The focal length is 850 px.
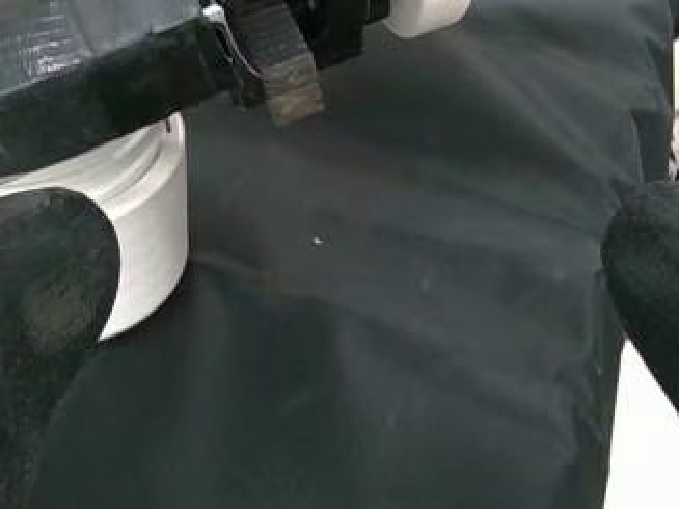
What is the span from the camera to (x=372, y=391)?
191 mm

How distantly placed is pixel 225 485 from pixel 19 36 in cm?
10.6

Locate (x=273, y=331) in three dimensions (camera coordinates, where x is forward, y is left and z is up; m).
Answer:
(0.202, 0.016, -0.018)

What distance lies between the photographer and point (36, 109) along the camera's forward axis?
0.104m

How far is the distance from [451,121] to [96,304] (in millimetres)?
184

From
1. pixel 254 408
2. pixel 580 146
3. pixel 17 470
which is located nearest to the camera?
pixel 17 470

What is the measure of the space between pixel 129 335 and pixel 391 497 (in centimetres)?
7.1

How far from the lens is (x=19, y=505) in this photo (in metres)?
0.075

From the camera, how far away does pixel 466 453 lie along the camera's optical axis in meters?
0.182

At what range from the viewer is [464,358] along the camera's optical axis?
0.199 meters

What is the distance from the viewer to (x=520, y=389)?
0.633ft

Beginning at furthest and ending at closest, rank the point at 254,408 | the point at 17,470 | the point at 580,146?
the point at 580,146
the point at 254,408
the point at 17,470

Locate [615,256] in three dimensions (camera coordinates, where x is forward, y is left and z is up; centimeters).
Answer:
(10.2, -3.2, 0.0)

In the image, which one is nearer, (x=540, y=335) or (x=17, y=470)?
(x=17, y=470)

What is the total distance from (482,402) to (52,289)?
0.126 metres

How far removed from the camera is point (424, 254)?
22.1cm

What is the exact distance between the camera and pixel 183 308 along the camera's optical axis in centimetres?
20.5

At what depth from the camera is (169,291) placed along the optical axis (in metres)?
0.192

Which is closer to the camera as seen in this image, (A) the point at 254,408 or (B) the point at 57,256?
(B) the point at 57,256

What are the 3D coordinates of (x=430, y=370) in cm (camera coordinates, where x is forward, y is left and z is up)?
(19.5, -2.0, -2.6)

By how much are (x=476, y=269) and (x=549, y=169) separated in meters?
0.048

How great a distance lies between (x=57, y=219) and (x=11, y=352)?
0.76 inches

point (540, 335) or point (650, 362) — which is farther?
point (540, 335)
